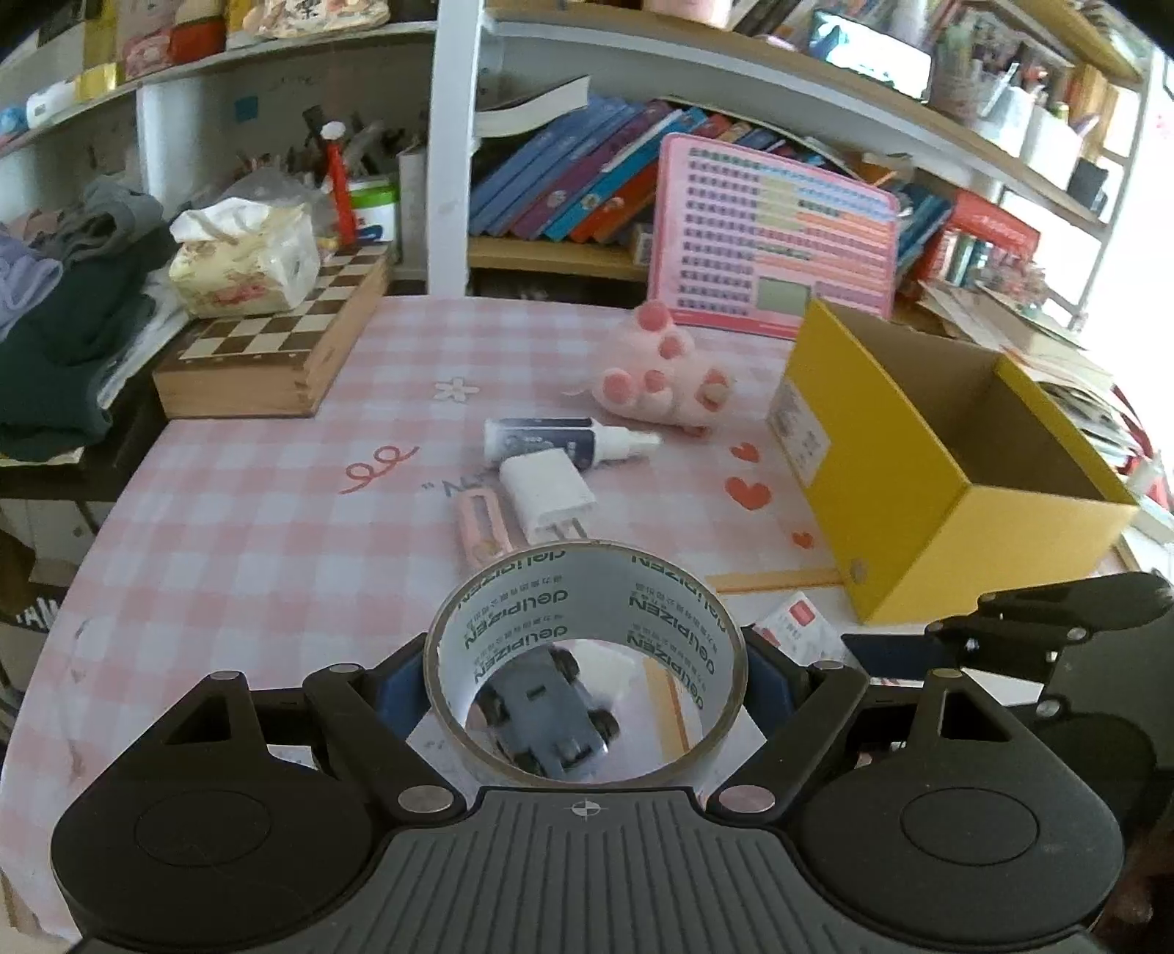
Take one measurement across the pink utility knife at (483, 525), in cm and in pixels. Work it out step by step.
Real size ≈ 2.7 cm
Edges: (458, 534), (503, 519)
Size in the image = sqrt((503 - 458)^2 + (534 - 519)^2) = 47 px
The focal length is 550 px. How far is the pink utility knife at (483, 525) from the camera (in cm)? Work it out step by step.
Depth = focal length * real size / size in the image = 550 * 2.7 / 47 = 31.6 cm
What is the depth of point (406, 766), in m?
0.07
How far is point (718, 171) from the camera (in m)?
0.50
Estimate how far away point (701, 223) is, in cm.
52.2
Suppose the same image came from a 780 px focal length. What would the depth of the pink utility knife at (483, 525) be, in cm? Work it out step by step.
Depth = focal length * real size / size in the image = 780 * 2.7 / 47 = 44.8 cm
